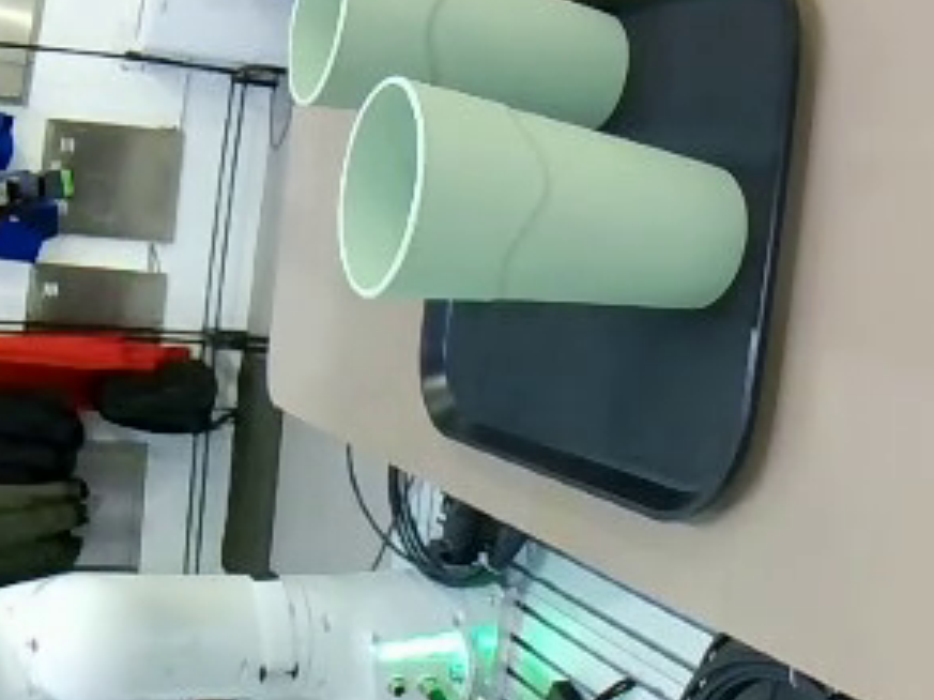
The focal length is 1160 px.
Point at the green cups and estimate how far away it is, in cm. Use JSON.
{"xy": [550, 203], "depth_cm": 43.5}
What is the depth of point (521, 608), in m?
0.96
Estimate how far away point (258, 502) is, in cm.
447.8
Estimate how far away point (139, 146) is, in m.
4.08
